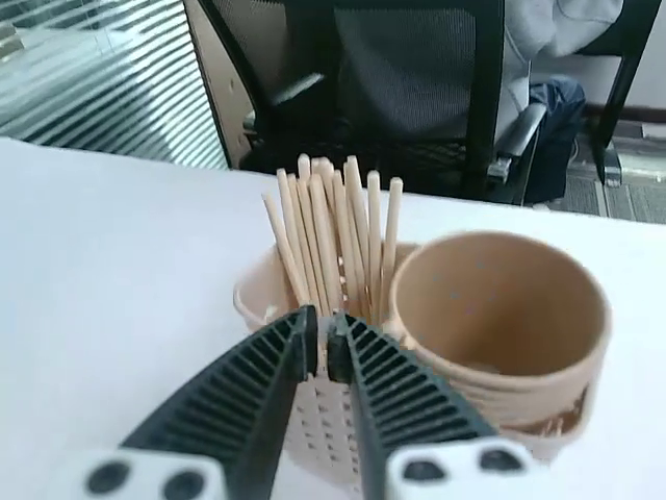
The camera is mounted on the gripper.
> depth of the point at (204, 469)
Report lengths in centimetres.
roughly 7.3cm
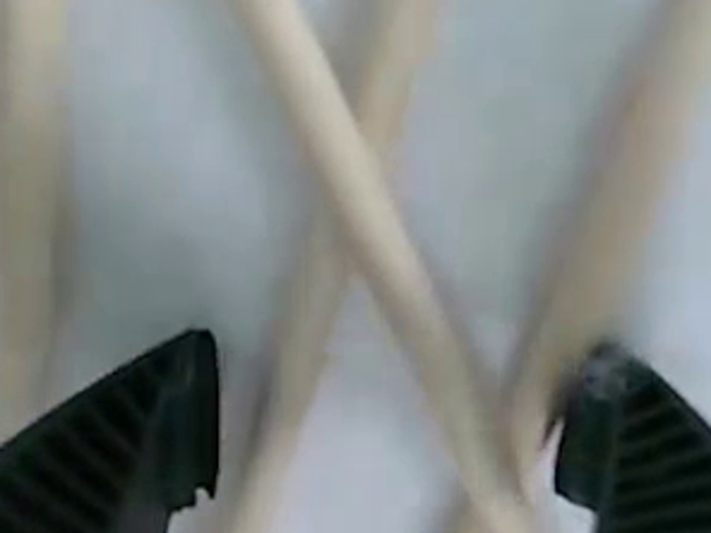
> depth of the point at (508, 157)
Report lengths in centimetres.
roughly 12.5cm
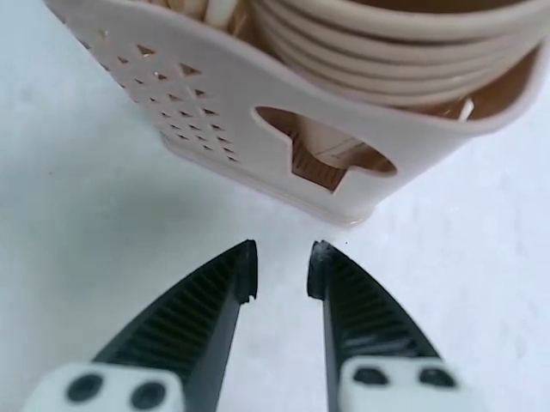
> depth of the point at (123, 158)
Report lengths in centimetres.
roughly 25.5cm
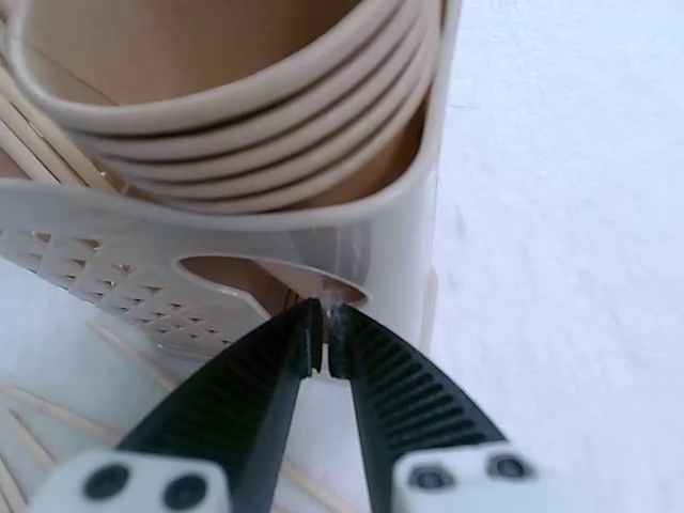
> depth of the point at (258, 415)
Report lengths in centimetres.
roughly 9.1cm
